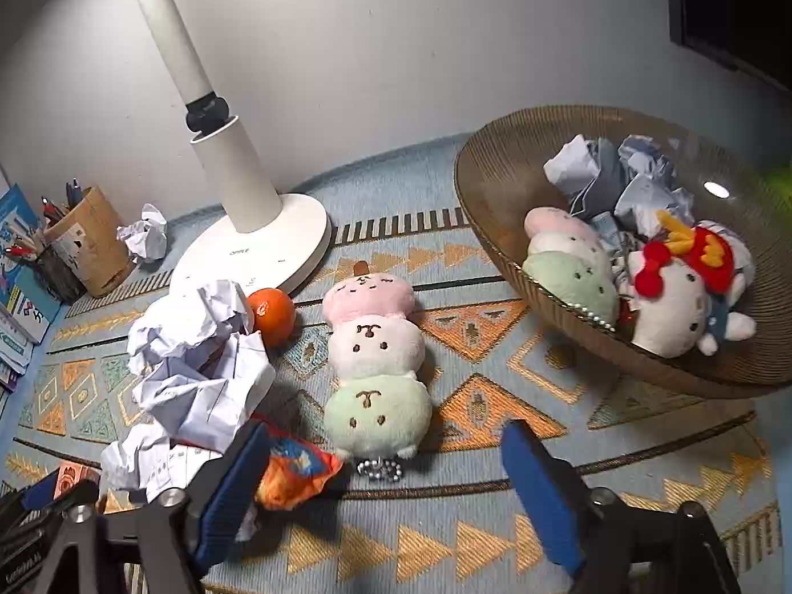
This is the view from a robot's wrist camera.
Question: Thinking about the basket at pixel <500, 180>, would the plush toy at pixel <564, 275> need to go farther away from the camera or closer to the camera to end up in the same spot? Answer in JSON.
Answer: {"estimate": "farther"}

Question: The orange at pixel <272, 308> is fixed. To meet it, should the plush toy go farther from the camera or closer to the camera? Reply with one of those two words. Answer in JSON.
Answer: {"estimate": "farther"}

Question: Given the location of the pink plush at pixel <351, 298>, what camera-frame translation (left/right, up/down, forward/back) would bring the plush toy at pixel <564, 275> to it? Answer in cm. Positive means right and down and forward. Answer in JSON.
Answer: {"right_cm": -9.6, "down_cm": 0.6, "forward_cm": 5.9}

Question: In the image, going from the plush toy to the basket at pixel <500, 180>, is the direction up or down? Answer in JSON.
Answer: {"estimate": "up"}

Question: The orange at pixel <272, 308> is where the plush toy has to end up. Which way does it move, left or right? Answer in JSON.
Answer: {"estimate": "left"}

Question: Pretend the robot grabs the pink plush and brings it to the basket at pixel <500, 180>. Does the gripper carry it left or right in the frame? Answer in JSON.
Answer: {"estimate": "right"}

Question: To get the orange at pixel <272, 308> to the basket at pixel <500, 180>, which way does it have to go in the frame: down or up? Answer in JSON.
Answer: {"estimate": "up"}

